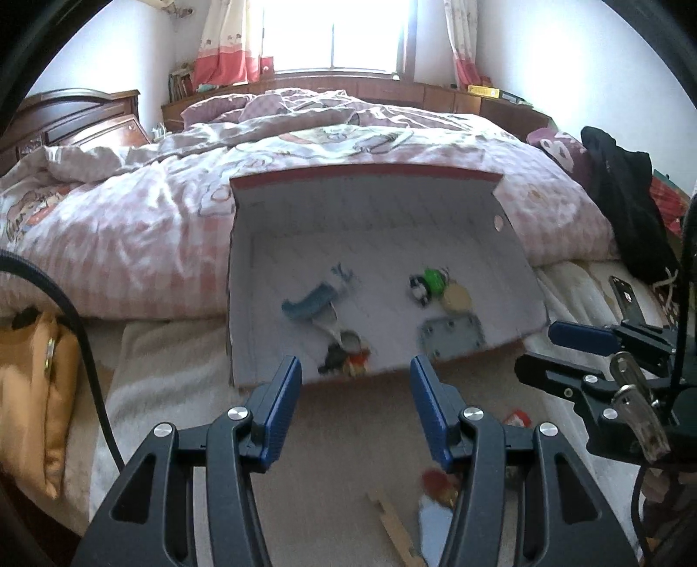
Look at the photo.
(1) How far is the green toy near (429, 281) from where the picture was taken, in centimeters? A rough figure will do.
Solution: 25 centimeters.
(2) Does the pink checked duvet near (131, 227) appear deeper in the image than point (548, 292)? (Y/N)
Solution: N.
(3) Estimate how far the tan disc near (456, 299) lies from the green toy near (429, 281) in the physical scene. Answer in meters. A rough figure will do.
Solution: 0.03 meters.
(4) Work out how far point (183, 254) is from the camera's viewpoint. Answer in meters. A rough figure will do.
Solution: 0.24 meters.
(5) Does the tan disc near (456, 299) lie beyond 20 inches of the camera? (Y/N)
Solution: N.
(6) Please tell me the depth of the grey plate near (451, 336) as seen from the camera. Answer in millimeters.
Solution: 235 millimeters.
